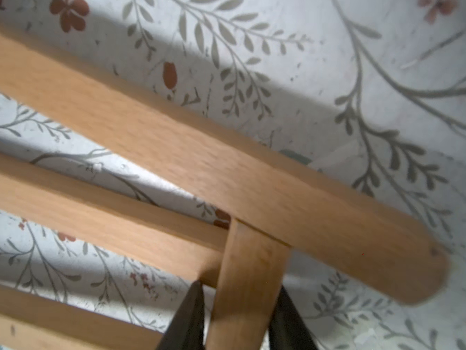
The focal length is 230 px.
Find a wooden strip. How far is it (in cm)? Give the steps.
Location: (253, 288)
Edges: (216, 291), (274, 305)
Span in pixels = √((274 − 216)² + (305 − 291)²) = 60 px
Actual span ≈ 2.1 cm
Distance = focal length × actual span / span in pixels = 230 × 2.1 / 60 = 8.1 cm
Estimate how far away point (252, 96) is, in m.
0.09
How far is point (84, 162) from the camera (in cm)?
10.9
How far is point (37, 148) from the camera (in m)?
0.11
